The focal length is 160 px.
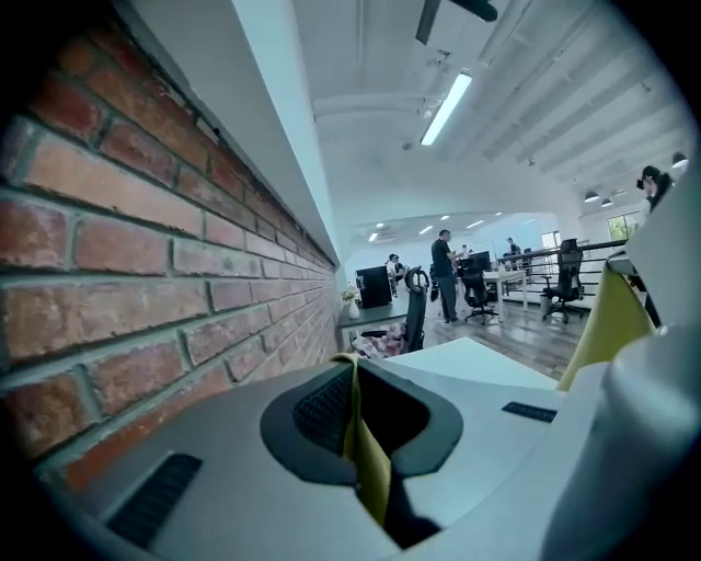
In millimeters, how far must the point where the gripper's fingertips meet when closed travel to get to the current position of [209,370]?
214

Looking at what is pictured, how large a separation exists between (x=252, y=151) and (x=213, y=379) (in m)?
0.399

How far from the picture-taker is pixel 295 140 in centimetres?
31.0

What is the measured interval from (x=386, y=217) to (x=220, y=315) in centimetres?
301.4

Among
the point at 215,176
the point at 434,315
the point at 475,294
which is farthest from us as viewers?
the point at 434,315

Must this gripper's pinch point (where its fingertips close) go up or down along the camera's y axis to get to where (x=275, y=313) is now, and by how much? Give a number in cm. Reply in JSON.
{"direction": "down", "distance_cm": 3.8}

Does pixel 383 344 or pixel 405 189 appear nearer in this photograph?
pixel 383 344

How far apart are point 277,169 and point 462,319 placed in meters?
3.452

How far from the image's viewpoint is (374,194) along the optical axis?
282.6 centimetres

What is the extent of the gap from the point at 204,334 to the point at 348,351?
1.365 meters

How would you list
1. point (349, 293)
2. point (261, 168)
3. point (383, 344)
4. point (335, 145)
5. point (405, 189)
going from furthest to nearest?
point (405, 189), point (335, 145), point (349, 293), point (383, 344), point (261, 168)

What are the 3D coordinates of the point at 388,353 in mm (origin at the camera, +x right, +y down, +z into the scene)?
(263, 533, 1110)

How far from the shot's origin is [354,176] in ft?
9.040

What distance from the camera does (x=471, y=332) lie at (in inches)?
84.00

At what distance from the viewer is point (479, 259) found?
95.76 inches

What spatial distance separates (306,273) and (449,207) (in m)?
3.374

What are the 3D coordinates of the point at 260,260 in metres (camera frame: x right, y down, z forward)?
(-0.223, -0.046, 0.372)

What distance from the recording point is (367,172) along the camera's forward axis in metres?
2.778

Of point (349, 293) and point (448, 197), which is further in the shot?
point (448, 197)

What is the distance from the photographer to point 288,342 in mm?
446

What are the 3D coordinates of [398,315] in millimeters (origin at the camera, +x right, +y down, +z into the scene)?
(409, 317, 1405)

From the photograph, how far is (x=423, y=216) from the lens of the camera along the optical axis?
2.926m

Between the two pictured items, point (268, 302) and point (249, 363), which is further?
point (268, 302)

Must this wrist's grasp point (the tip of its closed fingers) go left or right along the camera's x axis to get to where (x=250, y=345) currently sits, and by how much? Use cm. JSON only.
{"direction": "left", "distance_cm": 19.7}

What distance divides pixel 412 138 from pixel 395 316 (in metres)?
2.468

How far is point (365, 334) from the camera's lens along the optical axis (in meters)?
1.402

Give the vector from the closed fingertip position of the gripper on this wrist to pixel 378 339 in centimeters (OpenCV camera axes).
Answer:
(20.6, 42.7, 115.5)
